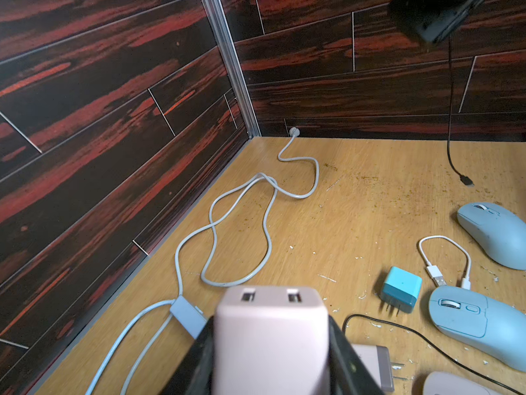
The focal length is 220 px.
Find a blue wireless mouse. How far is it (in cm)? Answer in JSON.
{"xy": [483, 323], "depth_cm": 24.7}
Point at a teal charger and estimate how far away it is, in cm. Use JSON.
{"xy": [402, 284], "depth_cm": 30.1}
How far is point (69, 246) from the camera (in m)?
0.40
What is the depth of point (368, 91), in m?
0.55
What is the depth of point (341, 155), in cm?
56.1
